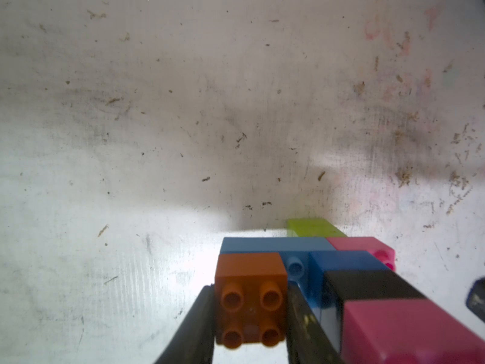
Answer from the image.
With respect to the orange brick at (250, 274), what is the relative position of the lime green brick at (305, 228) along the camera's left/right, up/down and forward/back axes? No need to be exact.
right 41 millimetres, up 4 millimetres, forward 67 millimetres
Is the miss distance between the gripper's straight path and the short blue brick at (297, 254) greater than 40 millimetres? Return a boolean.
false
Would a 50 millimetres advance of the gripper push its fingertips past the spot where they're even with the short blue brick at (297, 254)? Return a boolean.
true
